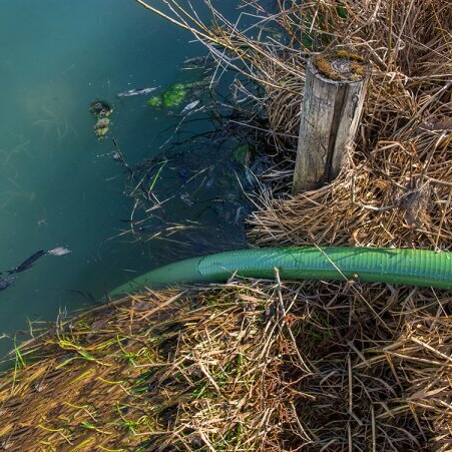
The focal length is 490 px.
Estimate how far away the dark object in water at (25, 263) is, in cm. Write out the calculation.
Opposite edges: (10, 274), (47, 250)
Actual size ≈ 23.9 cm
Size in pixels = √((47 − 10)² + (274 − 250)²) = 44 px
Distance = focal length × actual size ÷ size in pixels = 490 × 23.9 ÷ 44 = 266.2 cm
